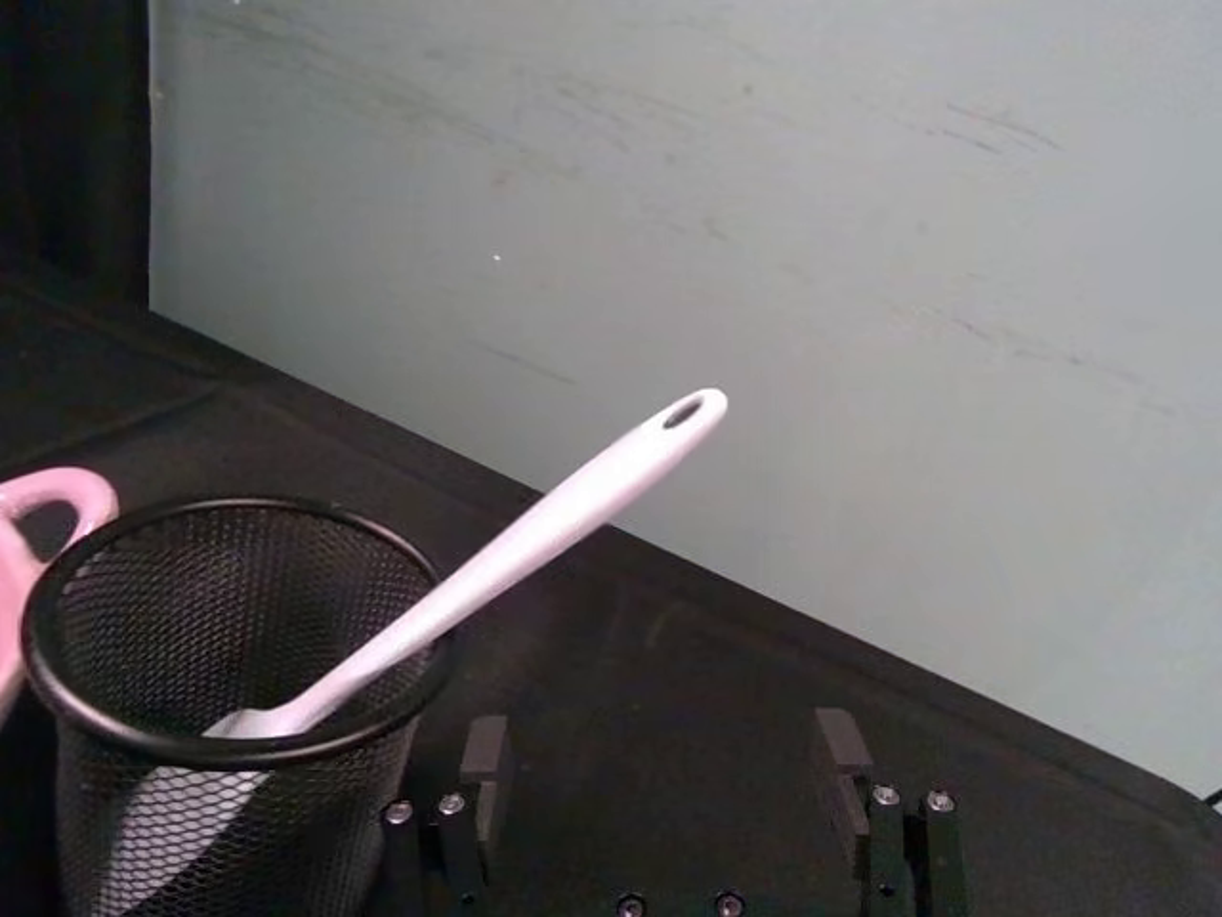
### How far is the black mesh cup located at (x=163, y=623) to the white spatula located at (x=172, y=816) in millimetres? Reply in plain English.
69 mm

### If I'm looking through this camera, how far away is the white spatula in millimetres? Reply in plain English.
I'd estimate 143 mm.

